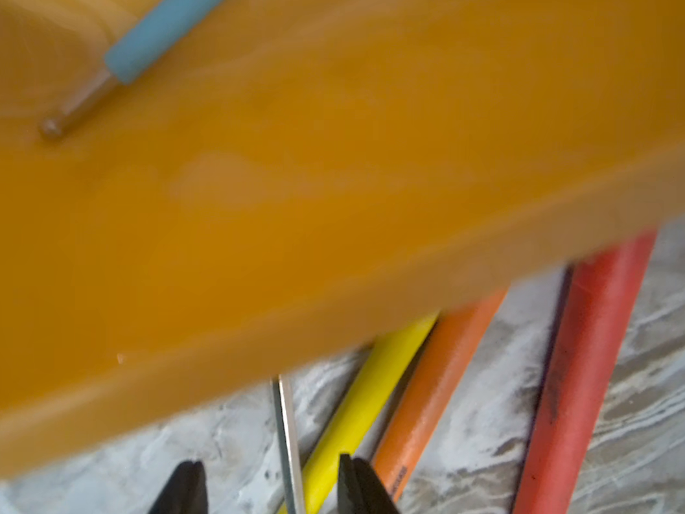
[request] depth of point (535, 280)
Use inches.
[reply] 4.9 inches.
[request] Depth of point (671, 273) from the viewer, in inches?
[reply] 5.4 inches.
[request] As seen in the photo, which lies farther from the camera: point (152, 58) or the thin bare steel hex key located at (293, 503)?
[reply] The thin bare steel hex key located at (293, 503).
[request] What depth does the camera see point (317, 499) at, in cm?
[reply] 12.7 centimetres.
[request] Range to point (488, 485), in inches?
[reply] 6.1 inches.
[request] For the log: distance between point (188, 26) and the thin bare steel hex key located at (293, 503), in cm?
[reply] 11.7 centimetres.
